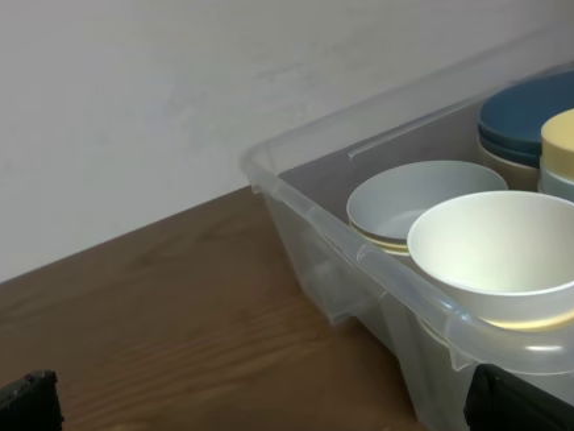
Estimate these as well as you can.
- Distance from the jaw tips to the container at x=357, y=251 along the approach axis (centimeters)? No need to be exact.
- 10 cm
- In this picture, the container at x=357, y=251 is left of the gripper or right?
- right
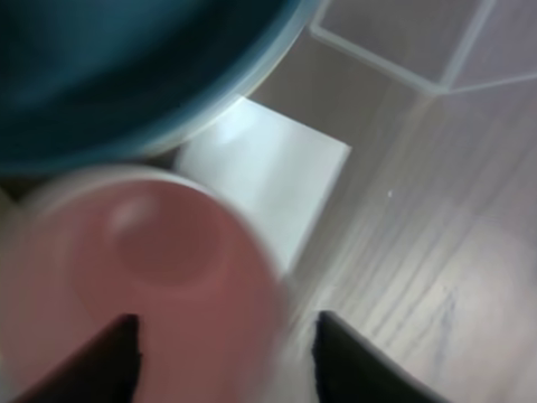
- Distance from the jaw tips to the white label at x=266, y=168 along the approach axis (centimeters)? No need to be exact.
- 9 cm
- In this picture, the white label at x=266, y=168 is left of the gripper or right?
- right
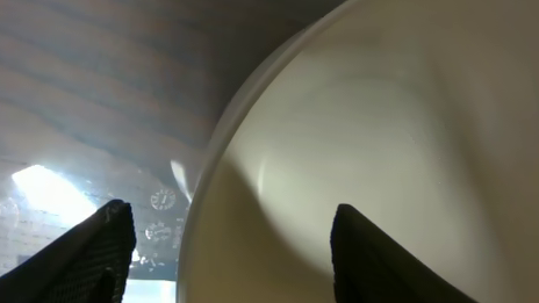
- Distance from the jaw tips to the cream bowl at x=417, y=121 along the approach axis (centimeters)? No need to be exact.
- 8 cm
- In this picture, the cream bowl at x=417, y=121 is left of the gripper or right?
- right
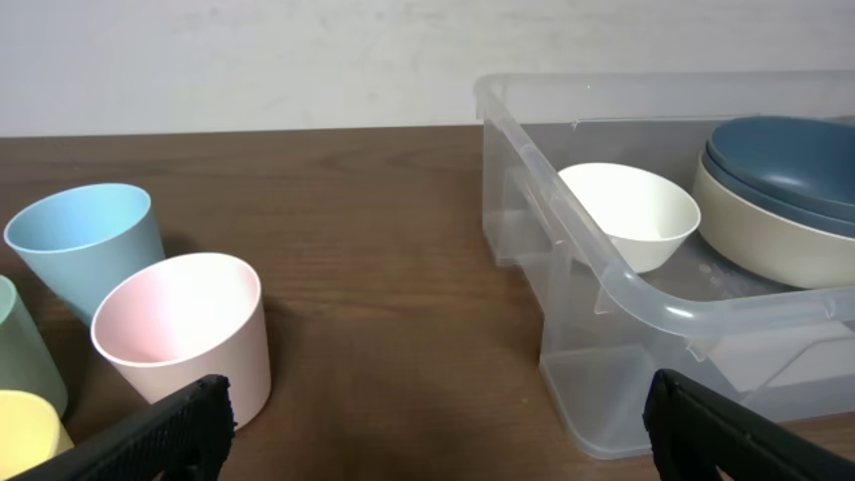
- Distance from the jaw tips to the pink cup at x=181, y=328 along the approach axis (centimeters)? No need to be exact.
- 13 cm
- In this picture, the pink cup at x=181, y=328 is left of the gripper or right?
- left
